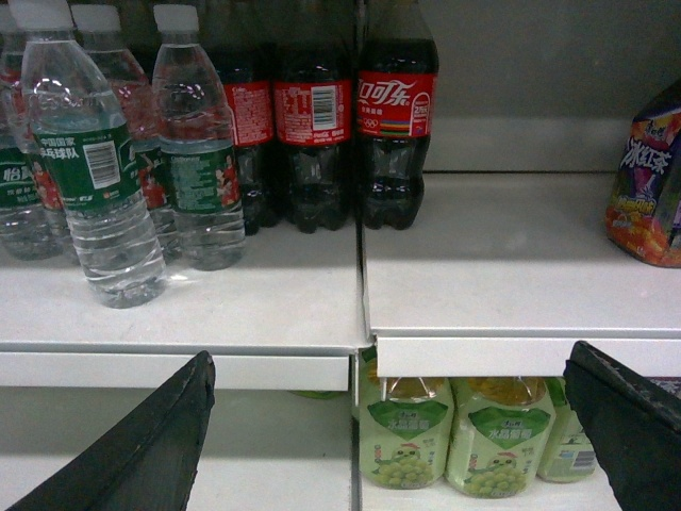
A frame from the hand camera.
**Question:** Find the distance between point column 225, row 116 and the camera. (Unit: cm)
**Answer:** Roughly 36.6 centimetres

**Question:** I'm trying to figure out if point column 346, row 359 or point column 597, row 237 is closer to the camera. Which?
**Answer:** Point column 346, row 359

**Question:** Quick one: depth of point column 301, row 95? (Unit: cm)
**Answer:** Roughly 39.7 centimetres

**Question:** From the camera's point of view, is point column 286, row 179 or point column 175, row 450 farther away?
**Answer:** Point column 286, row 179

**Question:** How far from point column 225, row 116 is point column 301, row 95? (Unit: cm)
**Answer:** Roughly 7.6 centimetres

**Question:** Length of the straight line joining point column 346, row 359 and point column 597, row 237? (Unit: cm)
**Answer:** Roughly 31.6 centimetres

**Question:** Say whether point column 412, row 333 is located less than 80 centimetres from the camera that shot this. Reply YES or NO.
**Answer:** YES

